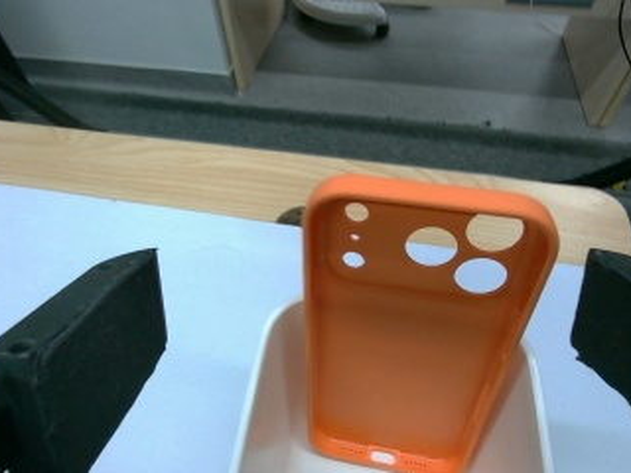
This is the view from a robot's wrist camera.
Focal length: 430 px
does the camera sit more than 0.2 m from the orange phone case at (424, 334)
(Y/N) N.
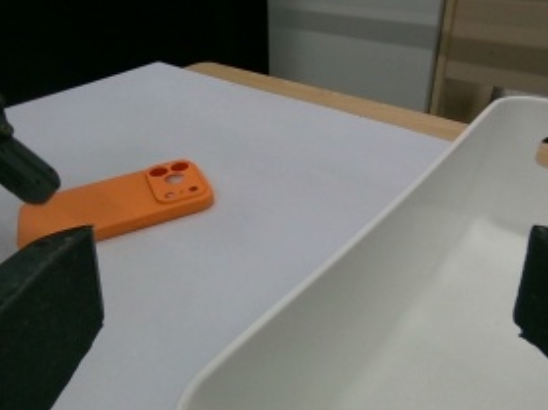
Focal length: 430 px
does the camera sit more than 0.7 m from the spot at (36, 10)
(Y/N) Y.
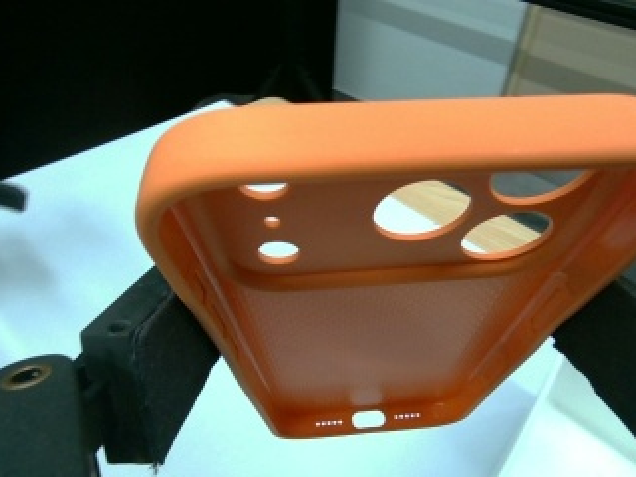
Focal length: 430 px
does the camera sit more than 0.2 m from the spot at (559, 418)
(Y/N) Y.
